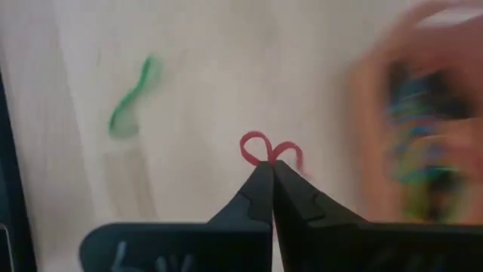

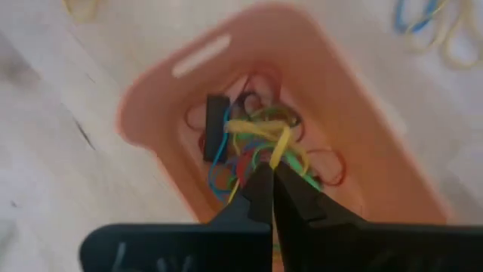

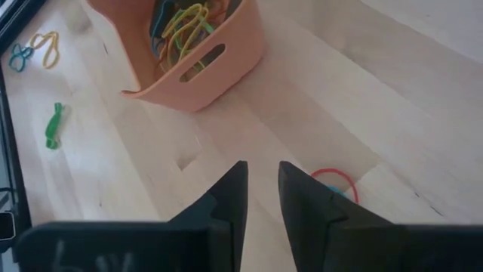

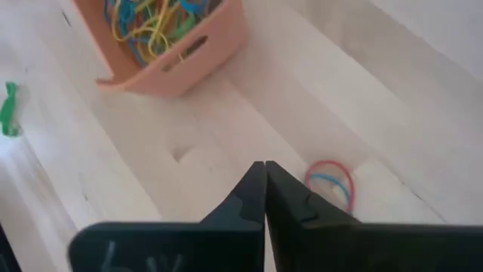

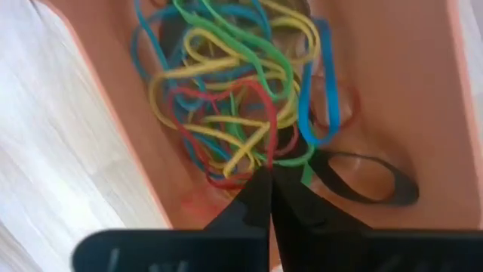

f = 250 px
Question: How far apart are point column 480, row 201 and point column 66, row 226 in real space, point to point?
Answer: I'd say 26.6 cm.

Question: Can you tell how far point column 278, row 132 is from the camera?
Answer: It's about 14.2 cm away.

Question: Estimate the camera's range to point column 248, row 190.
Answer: Roughly 7.6 cm.

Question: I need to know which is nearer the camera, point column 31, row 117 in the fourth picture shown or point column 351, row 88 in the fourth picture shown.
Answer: Point column 351, row 88 in the fourth picture shown sits closer.

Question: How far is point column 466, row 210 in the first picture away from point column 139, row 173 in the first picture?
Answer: It comes to 30.6 cm.

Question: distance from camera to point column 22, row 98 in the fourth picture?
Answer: 32.1 cm.

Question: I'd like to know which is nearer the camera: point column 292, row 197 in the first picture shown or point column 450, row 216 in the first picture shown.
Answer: Point column 292, row 197 in the first picture shown, I think.

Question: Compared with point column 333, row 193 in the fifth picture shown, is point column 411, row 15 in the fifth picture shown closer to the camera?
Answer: Yes.

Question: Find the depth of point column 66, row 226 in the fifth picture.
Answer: 20.3 cm or so.

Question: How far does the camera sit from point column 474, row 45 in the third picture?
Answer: I'd estimate 17.5 cm.

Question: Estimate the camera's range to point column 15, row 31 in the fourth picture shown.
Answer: 34.3 cm or so.

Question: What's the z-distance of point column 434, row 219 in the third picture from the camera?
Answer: Approximately 15.7 cm.

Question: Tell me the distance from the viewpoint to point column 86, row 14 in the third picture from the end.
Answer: Point column 86, row 14 in the third picture from the end sits about 43.6 cm away.

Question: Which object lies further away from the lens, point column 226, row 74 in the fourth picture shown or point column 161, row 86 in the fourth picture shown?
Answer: Point column 226, row 74 in the fourth picture shown is farther.

